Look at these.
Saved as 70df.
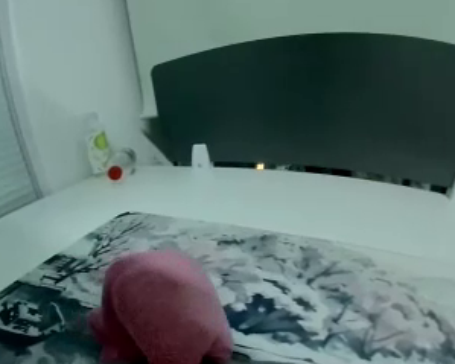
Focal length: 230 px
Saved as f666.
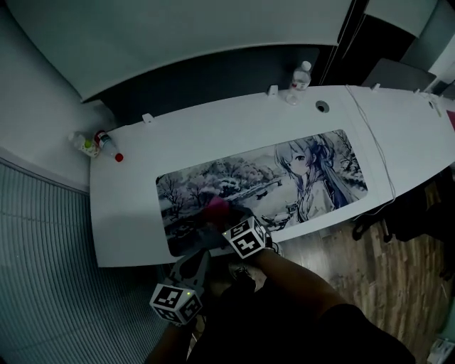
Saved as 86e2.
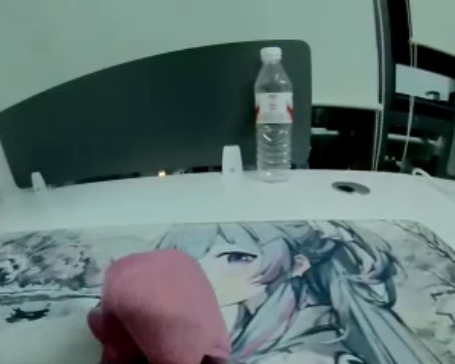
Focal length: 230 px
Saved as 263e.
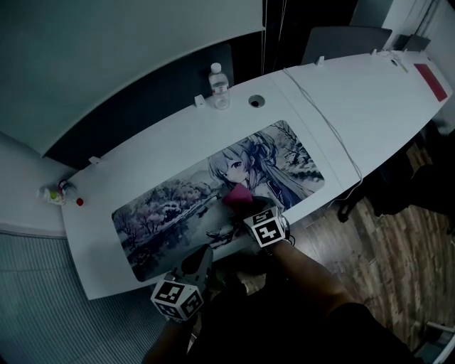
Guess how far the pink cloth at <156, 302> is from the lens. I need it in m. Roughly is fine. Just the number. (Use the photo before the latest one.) 0.09
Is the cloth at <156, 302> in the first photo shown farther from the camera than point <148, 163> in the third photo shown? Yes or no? no
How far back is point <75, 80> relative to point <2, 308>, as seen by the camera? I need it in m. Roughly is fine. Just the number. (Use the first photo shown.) 0.46
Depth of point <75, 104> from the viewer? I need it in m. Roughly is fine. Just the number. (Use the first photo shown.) 0.59
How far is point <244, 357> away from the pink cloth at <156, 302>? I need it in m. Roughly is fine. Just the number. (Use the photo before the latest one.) 0.07
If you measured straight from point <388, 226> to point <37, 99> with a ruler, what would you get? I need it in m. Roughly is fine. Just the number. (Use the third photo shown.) 0.74
